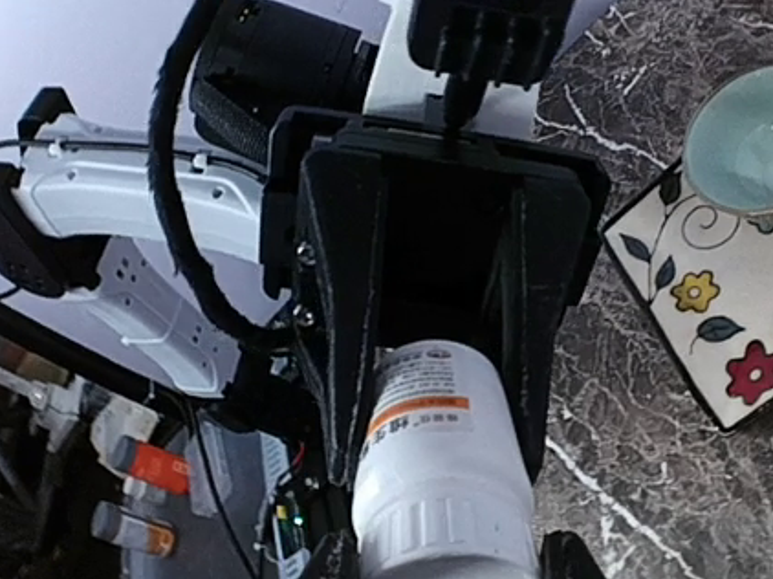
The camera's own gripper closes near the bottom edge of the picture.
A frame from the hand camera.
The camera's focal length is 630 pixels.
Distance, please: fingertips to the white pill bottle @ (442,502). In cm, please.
1.4 cm.
